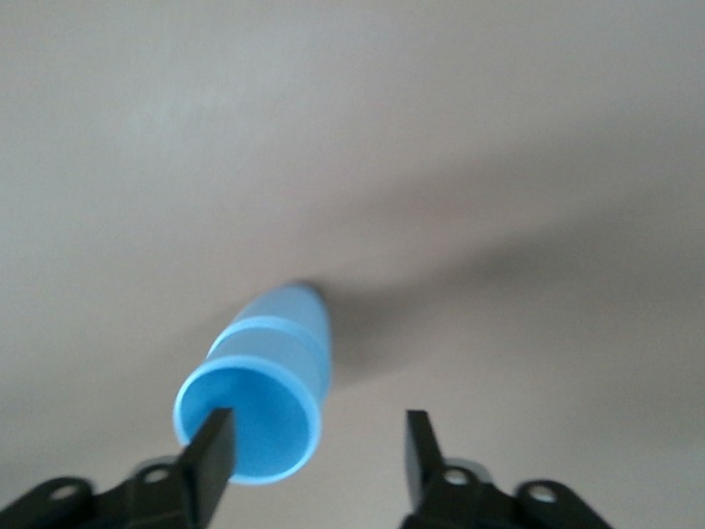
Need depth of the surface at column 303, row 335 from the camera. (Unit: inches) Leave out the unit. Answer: 11.0
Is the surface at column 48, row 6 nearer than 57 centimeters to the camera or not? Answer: yes
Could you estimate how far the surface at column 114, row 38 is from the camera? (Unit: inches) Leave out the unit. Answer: 12.9
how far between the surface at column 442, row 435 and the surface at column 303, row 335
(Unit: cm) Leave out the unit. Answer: 20.7
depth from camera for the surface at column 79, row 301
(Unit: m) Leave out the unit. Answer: 0.385
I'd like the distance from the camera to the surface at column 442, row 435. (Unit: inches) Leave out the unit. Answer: 16.3
